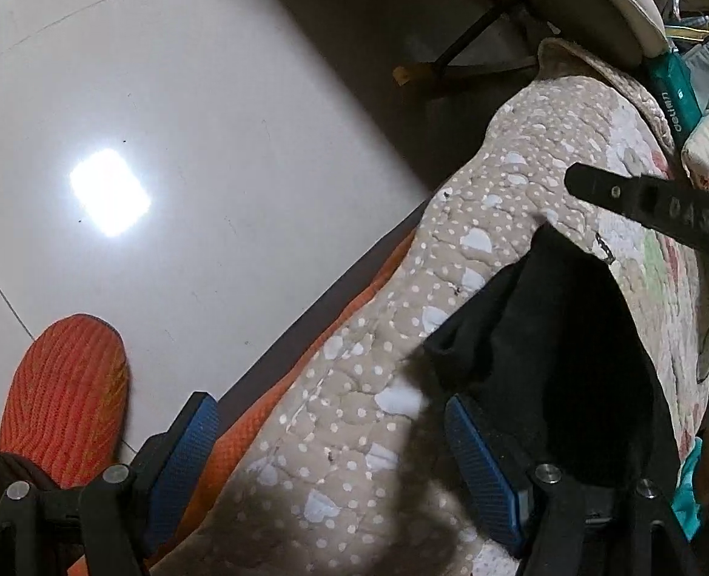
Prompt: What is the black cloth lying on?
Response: A beige quilted cover with white spots

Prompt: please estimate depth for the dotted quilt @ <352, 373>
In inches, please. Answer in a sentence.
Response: The dotted quilt @ <352, 373> sits about 6 inches away.

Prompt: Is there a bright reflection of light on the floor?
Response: Yes, a bright white patch of light is reflected on the shiny floor.

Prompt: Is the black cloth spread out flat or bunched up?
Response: Bunched up

